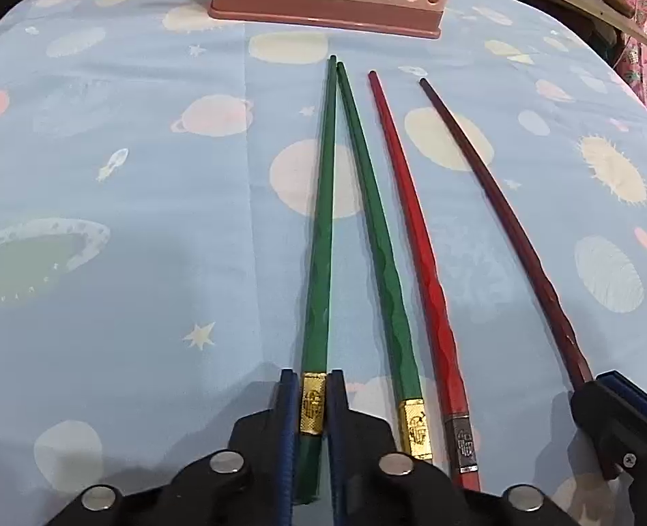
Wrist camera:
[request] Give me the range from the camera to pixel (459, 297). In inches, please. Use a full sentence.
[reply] From the lens, pixel (459, 297) is about 6.2 inches away.
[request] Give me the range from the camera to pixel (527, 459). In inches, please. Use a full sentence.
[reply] From the lens, pixel (527, 459) is about 4.9 inches away.
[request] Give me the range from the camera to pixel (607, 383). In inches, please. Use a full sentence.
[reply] From the lens, pixel (607, 383) is about 5.2 inches away.
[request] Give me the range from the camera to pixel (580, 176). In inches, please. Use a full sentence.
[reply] From the lens, pixel (580, 176) is about 8.8 inches away.
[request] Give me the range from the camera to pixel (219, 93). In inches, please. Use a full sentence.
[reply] From the lens, pixel (219, 93) is about 8.2 inches away.
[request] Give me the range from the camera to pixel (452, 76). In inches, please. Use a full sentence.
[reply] From the lens, pixel (452, 76) is about 10.3 inches away.
